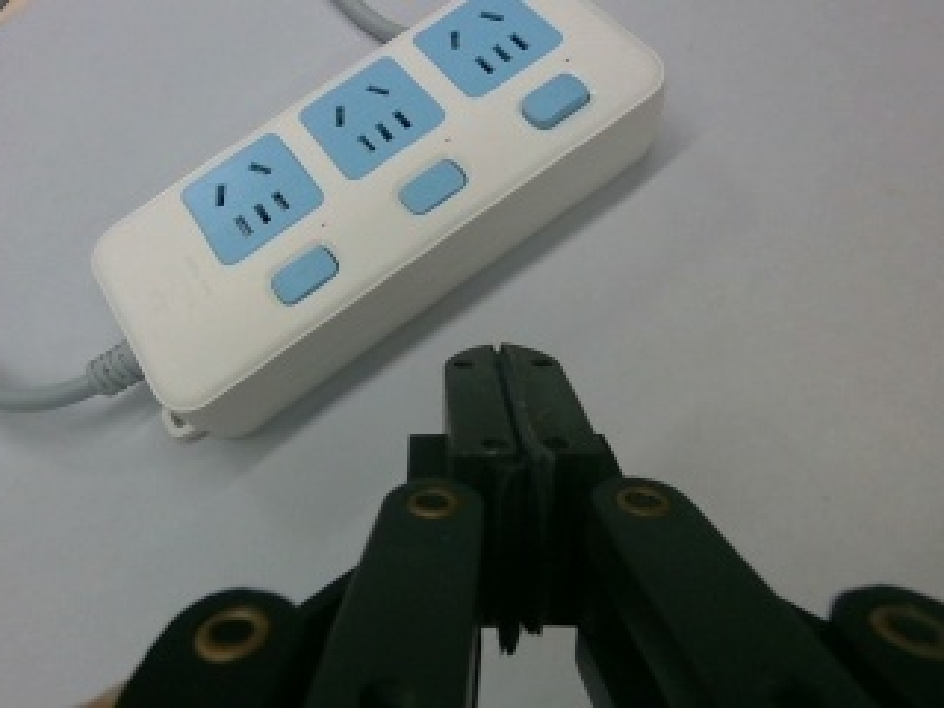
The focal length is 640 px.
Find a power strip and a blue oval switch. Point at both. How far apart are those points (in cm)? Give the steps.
Power strip: at (382, 202), depth ≈ 17.6 cm
Blue oval switch: at (302, 275), depth ≈ 17.2 cm
Difference across the image ≈ 2.9 cm
Depth difference = 17.6 - 17.2 = 0.4 cm
Straight-line distance = √(difference across the image² + depth difference²) = √(2.9² + 0.4²) = 2.9 cm
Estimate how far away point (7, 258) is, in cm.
23.2
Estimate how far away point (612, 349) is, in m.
0.181
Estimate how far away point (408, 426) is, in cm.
18.3
